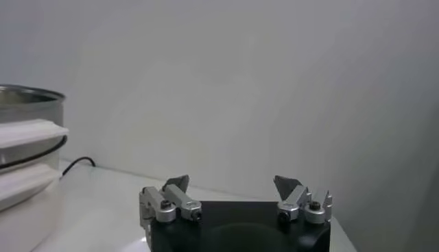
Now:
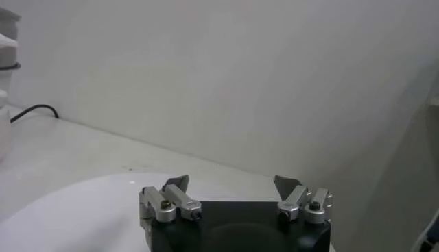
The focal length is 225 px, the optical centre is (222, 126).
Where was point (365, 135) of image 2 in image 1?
[400, 157]
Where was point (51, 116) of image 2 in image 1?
[89, 165]
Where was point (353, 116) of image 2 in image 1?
[385, 139]
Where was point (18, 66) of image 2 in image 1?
[65, 139]
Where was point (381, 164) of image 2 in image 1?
[424, 186]
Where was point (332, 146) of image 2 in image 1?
[366, 171]
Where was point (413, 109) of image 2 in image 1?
out of view
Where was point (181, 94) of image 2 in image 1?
[208, 134]
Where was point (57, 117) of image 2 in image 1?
[94, 166]
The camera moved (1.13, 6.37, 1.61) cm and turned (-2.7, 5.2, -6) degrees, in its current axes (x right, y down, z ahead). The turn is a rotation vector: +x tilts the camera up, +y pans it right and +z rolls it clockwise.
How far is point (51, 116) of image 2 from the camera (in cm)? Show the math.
In image 1: (89, 165)
Lens distortion: small
Without the rotation = (89, 165) rotated by (2.7, -5.2, 6) degrees = (58, 140)
Disparity in y = 140 − 116 = 24 px
Pixels from centre = 140 − 126 = 14 px
Depth = (focal length × move down − pixels from centre × move ahead) ÷ disparity = (225 × 6.37 − 14 × 1.61) ÷ 24 = (1433.25 − 22.54) ÷ 24 = 1410.71 ÷ 24 = 58.8 cm
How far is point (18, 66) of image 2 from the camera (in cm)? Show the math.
In image 1: (65, 139)
Lens distortion: small
Without the rotation = (65, 139) rotated by (2.7, -5.2, 6) degrees = (33, 110)
Disparity in y = 110 − 66 = 44 px
Pixels from centre = 110 − 126 = -16 px
Depth = (focal length × move down − pixels from centre × move ahead) ÷ disparity = (225 × 6.37 − (-16) × 1.61) ÷ 44 = (1433.25 − (-25.76)) ÷ 44 = 1459.01 ÷ 44 = 33.2 cm
